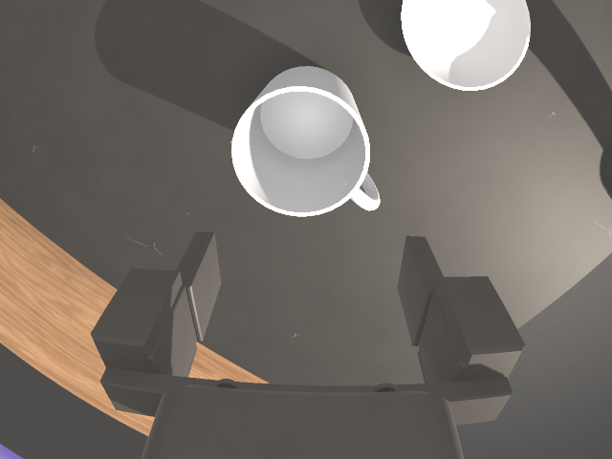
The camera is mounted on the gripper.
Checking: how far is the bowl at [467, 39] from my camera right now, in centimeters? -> 28.4 centimeters from the camera.
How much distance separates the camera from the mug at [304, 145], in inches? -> About 13.5 inches.
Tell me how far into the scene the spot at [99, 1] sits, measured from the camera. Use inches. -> 10.9 inches, roughly.
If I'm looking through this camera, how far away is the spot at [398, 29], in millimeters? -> 288 millimeters, roughly.
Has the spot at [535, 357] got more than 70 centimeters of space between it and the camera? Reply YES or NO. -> YES
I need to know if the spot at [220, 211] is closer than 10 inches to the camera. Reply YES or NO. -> NO
